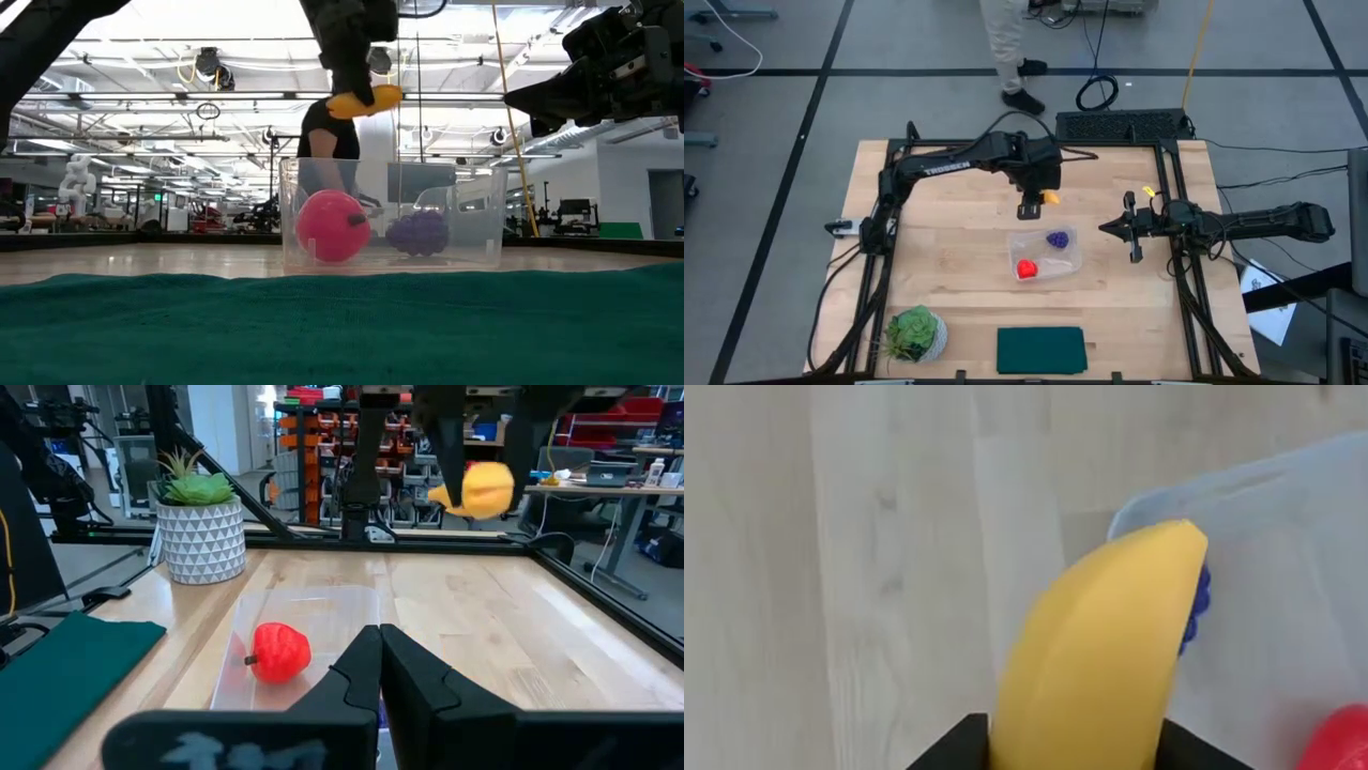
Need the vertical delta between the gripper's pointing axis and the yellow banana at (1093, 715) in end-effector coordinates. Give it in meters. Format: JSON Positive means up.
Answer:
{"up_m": 0.017}
